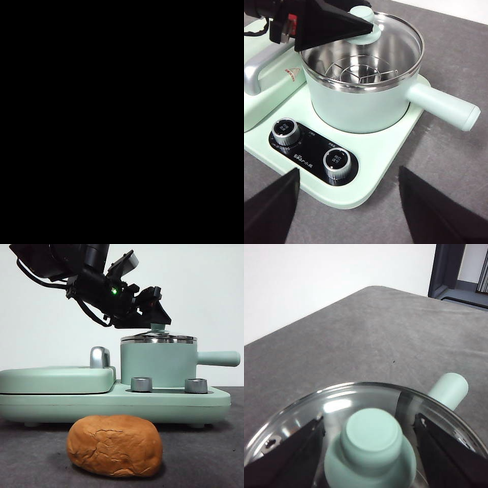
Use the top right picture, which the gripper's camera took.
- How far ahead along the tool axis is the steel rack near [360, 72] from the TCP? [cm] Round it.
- 26 centimetres ahead.
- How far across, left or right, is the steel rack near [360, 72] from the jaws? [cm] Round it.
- Approximately 2 centimetres to the right.
